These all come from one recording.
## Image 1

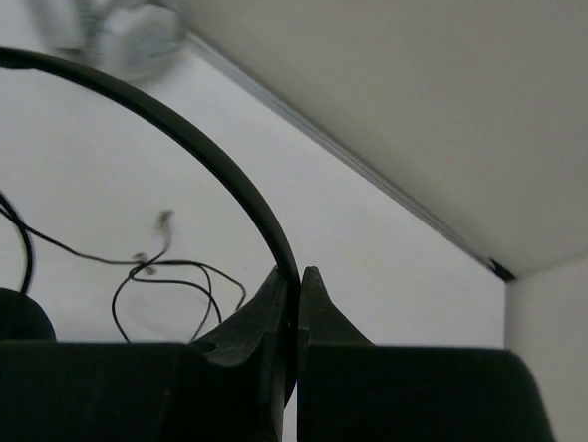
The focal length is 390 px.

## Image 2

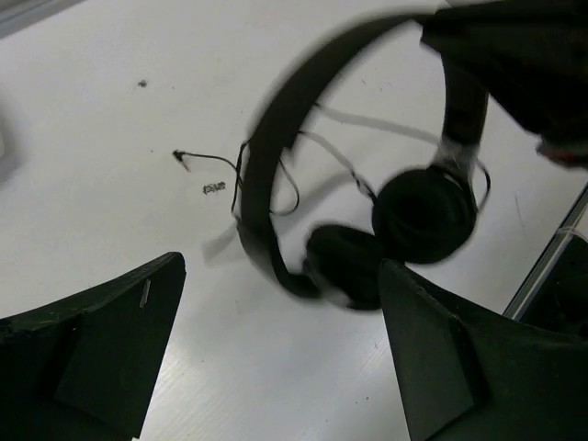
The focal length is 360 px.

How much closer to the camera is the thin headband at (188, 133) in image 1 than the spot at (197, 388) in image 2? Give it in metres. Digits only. 0.264
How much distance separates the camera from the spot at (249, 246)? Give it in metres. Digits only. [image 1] 0.488
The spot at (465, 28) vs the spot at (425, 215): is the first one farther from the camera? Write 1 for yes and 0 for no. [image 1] 0
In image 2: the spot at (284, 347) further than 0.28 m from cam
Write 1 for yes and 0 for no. 1
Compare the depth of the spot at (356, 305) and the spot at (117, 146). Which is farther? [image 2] spot at (117, 146)
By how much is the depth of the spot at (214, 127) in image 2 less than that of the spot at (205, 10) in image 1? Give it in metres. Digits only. 0.108
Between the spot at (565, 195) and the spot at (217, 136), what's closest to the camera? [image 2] spot at (217, 136)
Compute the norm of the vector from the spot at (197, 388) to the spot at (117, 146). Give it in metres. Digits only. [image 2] 0.294
